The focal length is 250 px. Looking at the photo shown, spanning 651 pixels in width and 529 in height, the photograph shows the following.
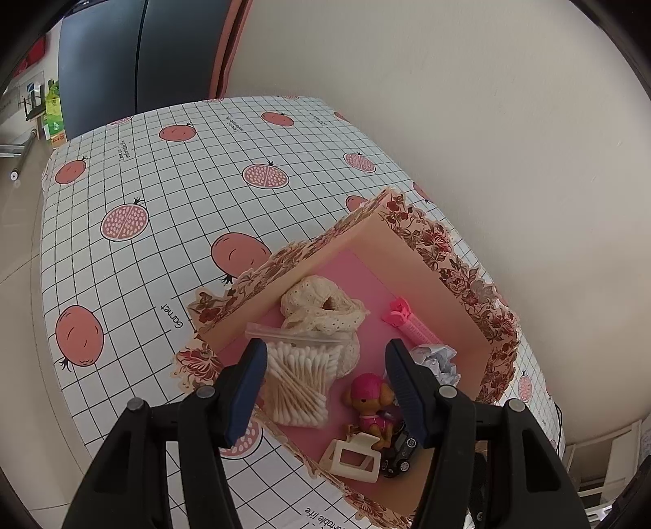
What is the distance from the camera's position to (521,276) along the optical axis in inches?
17.58

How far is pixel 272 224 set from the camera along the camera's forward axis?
0.310m

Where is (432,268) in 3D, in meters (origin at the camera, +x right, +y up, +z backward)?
(0.122, 0.013, -0.266)

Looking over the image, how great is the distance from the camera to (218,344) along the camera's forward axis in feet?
0.631

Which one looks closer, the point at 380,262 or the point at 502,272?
the point at 380,262

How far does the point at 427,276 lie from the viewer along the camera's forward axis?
0.275 metres

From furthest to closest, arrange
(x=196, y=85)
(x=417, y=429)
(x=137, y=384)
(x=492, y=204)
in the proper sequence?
(x=196, y=85), (x=492, y=204), (x=137, y=384), (x=417, y=429)

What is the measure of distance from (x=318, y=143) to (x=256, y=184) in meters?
0.197

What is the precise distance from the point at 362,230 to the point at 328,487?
288mm

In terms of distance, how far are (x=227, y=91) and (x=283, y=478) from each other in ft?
5.334

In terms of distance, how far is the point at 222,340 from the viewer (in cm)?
19.5

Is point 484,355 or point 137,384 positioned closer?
point 137,384

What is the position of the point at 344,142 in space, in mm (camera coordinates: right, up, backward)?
(45, 302, -489)

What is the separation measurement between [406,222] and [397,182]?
0.273 m

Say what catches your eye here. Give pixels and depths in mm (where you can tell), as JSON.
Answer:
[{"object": "pink comb", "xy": [411, 322], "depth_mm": 289}, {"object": "white hair clip", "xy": [354, 458], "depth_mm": 197}, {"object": "cream lace cloth", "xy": [322, 305]}, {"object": "floral-rimmed cardboard box", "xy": [423, 239], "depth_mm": 254}, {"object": "black toy car", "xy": [401, 452], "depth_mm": 197}, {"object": "pink toy dog", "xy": [370, 403], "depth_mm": 210}]

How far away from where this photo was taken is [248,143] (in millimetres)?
376

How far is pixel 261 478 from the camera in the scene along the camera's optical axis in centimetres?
17.0

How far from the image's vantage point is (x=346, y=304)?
254mm
